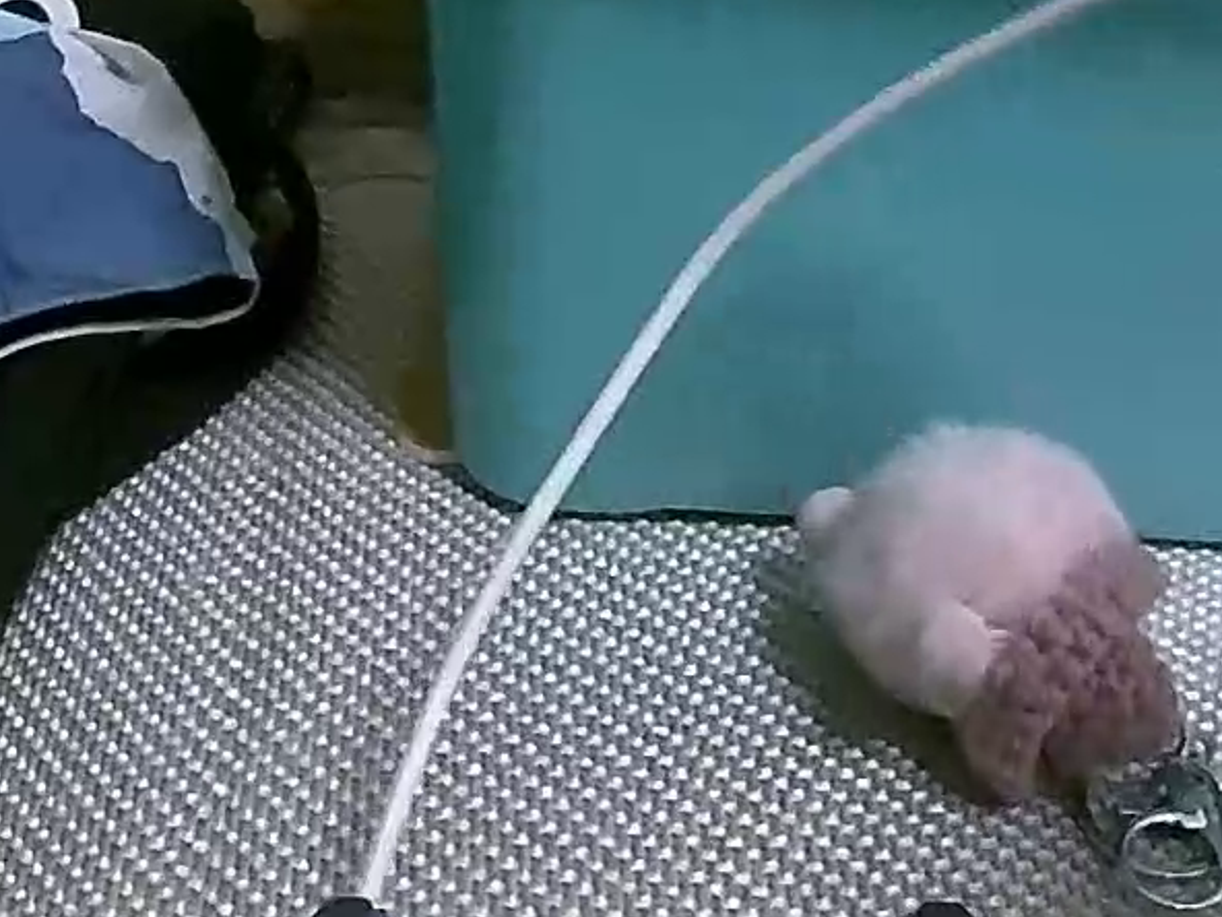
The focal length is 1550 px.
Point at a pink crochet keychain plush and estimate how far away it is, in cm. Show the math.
Pixel: (987, 577)
Edge pixels: (907, 443), (1098, 773)
Apparent span = √((1098 - 907)² + (773 - 443)²) = 381 px
Physical span ≈ 6.1 cm
Distance from the camera = focal length · physical span / apparent span = 1550 · 6.1 / 381 = 24.8 cm
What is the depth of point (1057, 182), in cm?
23.6
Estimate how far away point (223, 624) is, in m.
0.265
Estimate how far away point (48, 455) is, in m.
0.269
